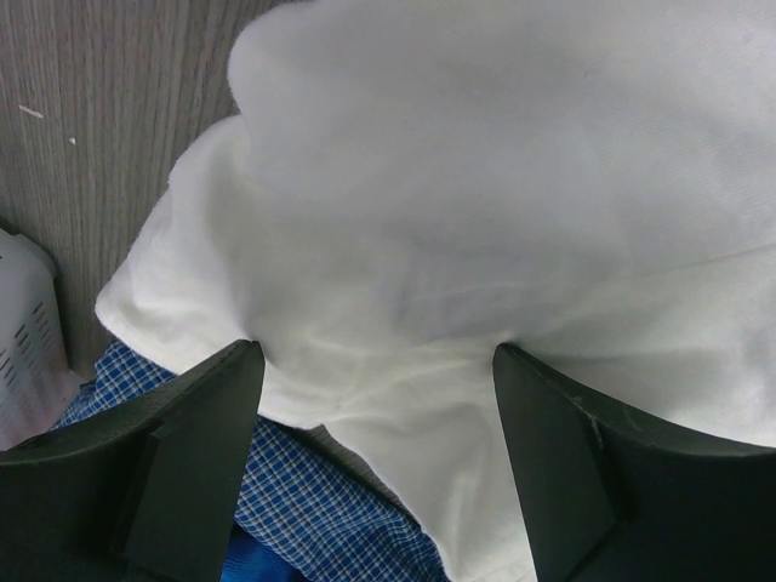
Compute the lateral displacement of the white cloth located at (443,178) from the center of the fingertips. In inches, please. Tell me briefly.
Roughly 0.6 in right for the white cloth located at (443,178).
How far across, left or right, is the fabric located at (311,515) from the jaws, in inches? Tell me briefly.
For the fabric located at (311,515): 1.4 in left.
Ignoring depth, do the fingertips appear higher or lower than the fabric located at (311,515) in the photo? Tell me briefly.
The fingertips are higher in the photo.
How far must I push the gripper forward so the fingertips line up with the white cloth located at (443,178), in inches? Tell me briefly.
0.5 in in the pointing direction.
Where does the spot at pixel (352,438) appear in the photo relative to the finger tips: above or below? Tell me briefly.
In the photo, the spot at pixel (352,438) is below the finger tips.
